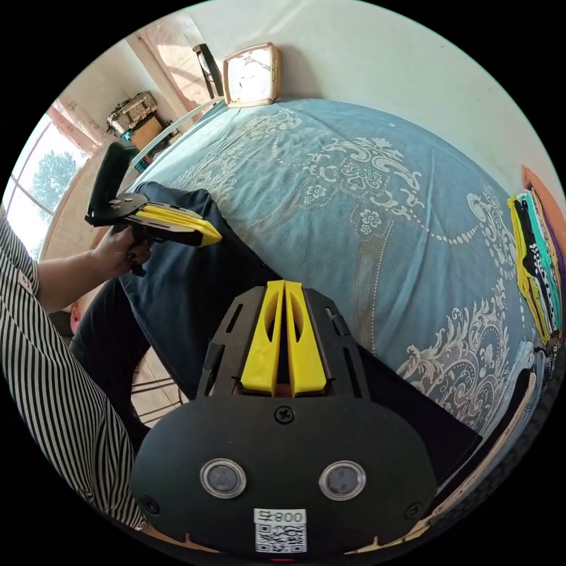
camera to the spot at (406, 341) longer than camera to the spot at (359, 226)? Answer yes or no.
no
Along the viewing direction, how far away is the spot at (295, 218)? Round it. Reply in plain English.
From the viewpoint of this photo, the spot at (295, 218) is 13 inches away.
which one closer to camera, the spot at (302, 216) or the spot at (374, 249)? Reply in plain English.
Between the spot at (302, 216) and the spot at (374, 249), the one closer to the camera is the spot at (374, 249).
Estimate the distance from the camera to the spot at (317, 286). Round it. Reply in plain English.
The camera sees the spot at (317, 286) at a depth of 11 inches.
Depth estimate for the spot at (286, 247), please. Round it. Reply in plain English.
From where the picture was taken, the spot at (286, 247) is about 12 inches away.
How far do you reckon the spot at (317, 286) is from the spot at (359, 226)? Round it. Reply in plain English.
From the spot at (317, 286) to the spot at (359, 226) it is 6 inches.
